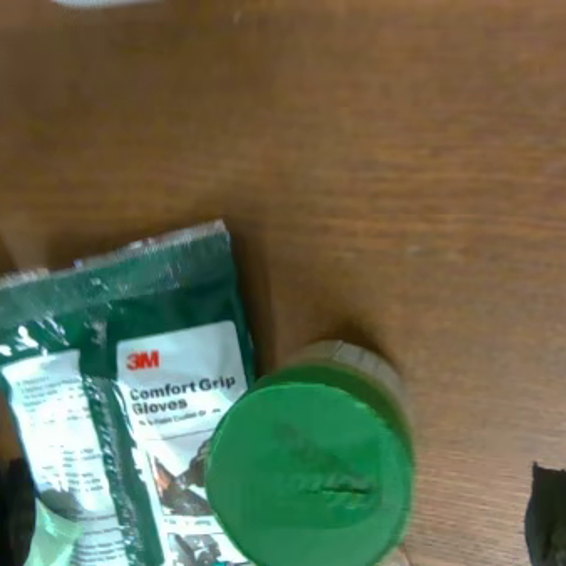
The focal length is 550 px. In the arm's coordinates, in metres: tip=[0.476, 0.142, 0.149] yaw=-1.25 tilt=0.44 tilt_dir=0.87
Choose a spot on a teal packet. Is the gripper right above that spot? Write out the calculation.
Teal packet: pixel (113, 342)
Spot straight below the gripper: (324, 400)
Gap right in the image: about -0.112 m
Gap up in the image: about 0.003 m
Image right, in the arm's axes = (cos(yaw), sin(yaw)) = (cos(-1.25), sin(-1.25)) = (0.315, -0.949)
Image up, in the arm's axes = (-sin(yaw), cos(yaw)) = (0.949, 0.315)
Move = gap right * image right + gap up * image up = -0.112 * (0.315, -0.949) + 0.003 * (0.949, 0.315) = (-0.032, 0.107) m
Target = tip + move = (0.476, 0.142) + (-0.032, 0.107) = (0.444, 0.249) m
Distance to move = sqrt((-0.032)^2 + 0.107^2) = 0.112 m
Lined up (within 0.02 m)? 0.112 >= 0.02, so no
